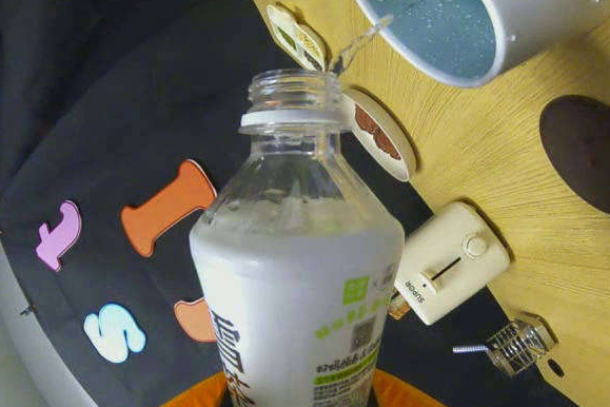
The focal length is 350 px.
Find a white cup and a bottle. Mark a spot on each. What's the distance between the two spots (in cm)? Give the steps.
White cup: at (476, 28), depth ≈ 10.5 cm
Bottle: at (294, 236), depth ≈ 7.8 cm
Difference across the image ≈ 11.9 cm
Depth difference = 10.5 - 7.8 = 2.7 cm
Distance = √(difference across the image² + depth difference²) = √(11.9² + 2.7²) = 12.2 cm
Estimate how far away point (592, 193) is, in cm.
18.4
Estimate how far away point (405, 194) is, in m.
0.725
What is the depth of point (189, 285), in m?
0.861
